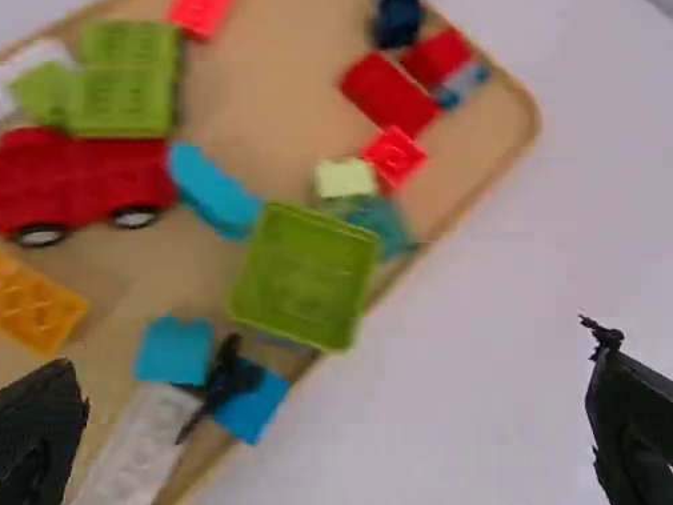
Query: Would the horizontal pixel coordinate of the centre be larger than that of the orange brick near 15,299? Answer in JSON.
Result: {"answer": "yes"}
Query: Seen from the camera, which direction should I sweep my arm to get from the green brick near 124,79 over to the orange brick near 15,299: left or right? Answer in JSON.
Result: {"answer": "left"}
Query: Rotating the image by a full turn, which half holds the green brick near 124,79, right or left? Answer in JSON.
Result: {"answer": "left"}
